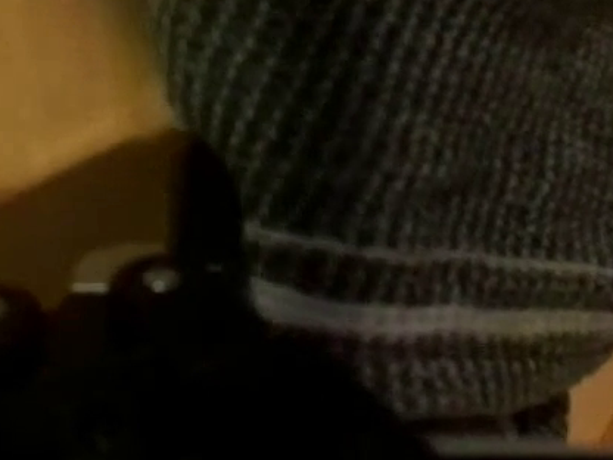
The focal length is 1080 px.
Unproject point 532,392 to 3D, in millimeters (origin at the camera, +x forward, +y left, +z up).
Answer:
(189, -38, -27)

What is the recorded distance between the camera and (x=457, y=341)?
172 millimetres

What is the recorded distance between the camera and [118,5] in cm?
15.4

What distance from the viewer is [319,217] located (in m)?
0.156

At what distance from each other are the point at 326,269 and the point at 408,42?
3.5 cm

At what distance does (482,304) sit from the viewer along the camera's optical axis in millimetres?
175

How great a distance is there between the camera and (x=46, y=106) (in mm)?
143

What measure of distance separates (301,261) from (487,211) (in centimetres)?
3.3

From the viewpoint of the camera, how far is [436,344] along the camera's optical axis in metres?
0.170

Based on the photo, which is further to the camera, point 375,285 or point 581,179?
point 581,179

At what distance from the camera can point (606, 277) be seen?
0.644 ft

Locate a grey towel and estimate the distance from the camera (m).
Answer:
[485,18], 0.167 m

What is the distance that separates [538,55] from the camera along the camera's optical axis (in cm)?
17.8

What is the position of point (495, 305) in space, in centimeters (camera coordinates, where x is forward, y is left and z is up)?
(17.6, -3.0, -1.2)

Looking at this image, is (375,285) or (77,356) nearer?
(77,356)

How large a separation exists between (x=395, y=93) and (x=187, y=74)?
3.0 cm

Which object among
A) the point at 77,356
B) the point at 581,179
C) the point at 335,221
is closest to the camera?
the point at 77,356

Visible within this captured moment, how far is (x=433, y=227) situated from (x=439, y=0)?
1.34 inches
